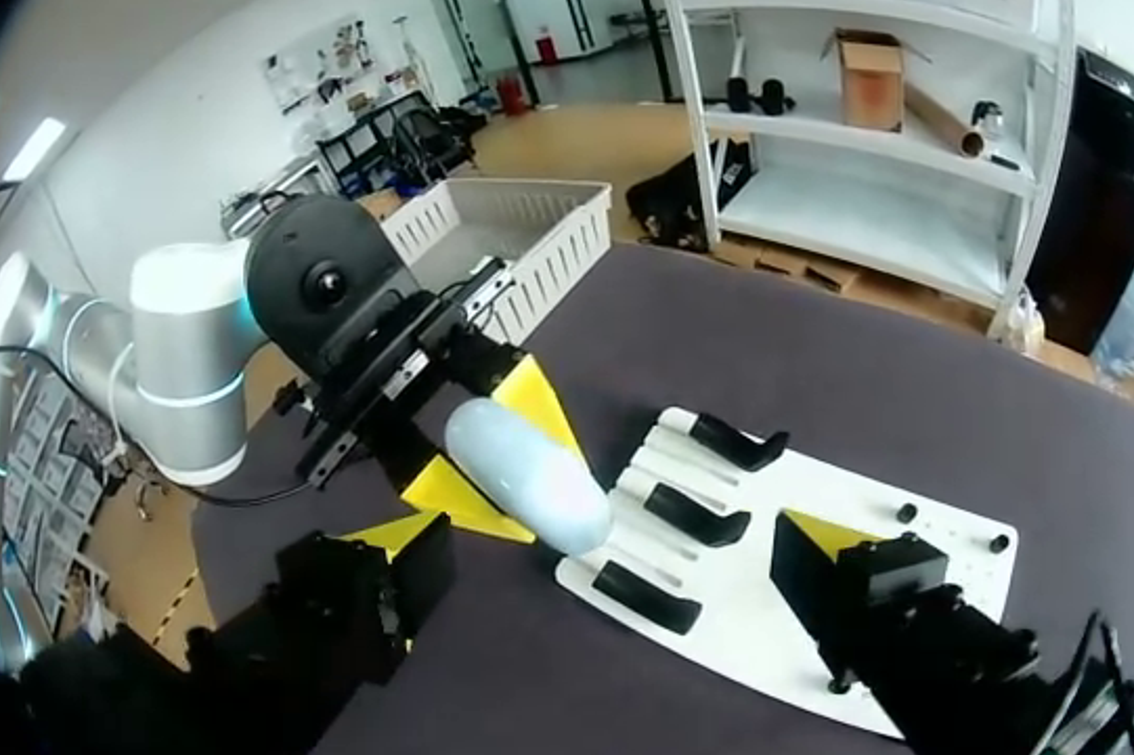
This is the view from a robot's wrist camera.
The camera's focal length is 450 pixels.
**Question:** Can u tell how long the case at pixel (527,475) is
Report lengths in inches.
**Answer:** ~2.3 inches.

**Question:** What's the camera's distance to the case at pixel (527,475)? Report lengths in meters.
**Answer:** ~0.111 meters.

